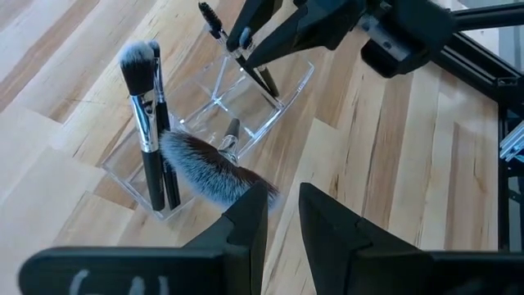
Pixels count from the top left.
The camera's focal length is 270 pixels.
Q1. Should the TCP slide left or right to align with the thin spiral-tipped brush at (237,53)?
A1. left

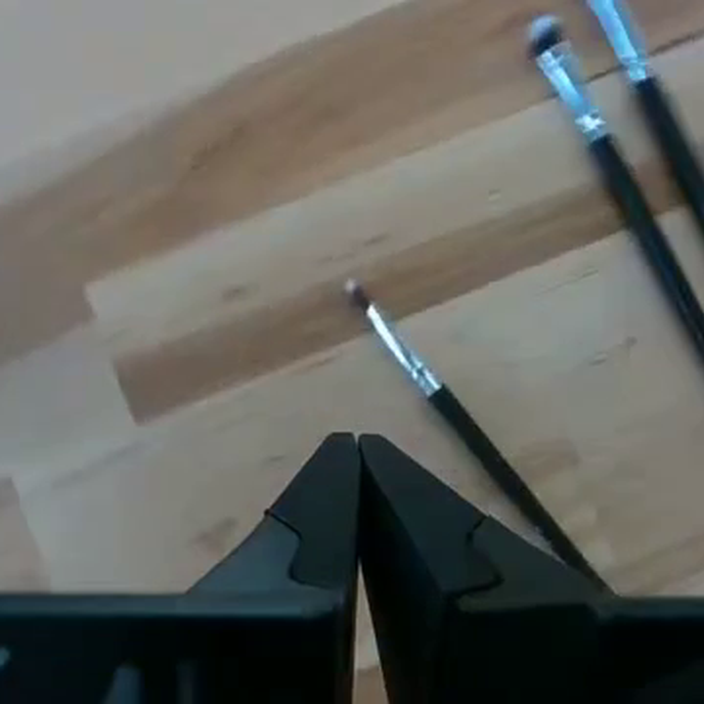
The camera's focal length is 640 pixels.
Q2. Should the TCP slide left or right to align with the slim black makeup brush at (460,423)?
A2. right

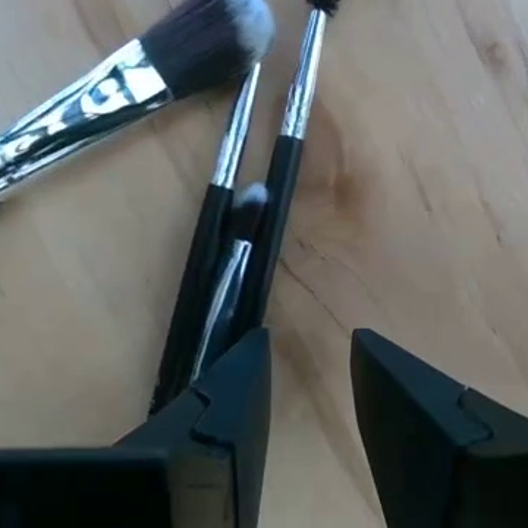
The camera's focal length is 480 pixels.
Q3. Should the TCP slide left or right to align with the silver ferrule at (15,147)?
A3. left

